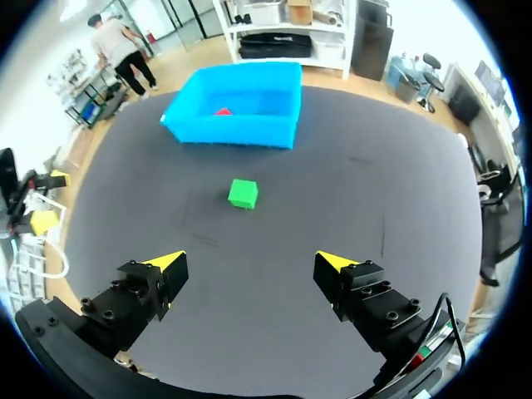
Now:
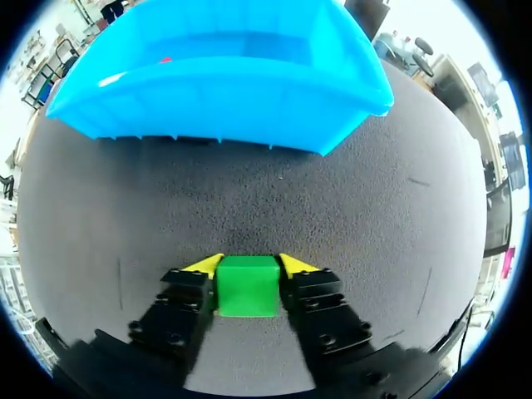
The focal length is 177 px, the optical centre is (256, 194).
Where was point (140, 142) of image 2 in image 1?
[209, 145]
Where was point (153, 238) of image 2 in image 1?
[214, 183]
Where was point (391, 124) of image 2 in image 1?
[339, 131]
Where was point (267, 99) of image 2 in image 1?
[261, 126]
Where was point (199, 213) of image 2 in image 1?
[238, 172]
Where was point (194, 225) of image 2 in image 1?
[235, 177]
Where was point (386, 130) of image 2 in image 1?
[333, 135]
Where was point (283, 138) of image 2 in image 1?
[272, 142]
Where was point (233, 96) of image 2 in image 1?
[251, 126]
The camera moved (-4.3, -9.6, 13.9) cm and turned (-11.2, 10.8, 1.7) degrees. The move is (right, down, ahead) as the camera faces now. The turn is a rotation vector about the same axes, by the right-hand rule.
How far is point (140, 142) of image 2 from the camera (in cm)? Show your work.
Same point in image 1: (209, 145)
Lens distortion: too large to triangulate
Depth by eye ≈ 11.7 cm
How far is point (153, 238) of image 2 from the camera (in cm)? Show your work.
Same point in image 1: (214, 183)
Lens distortion: too large to triangulate
Depth by eye ≈ 10.7 cm
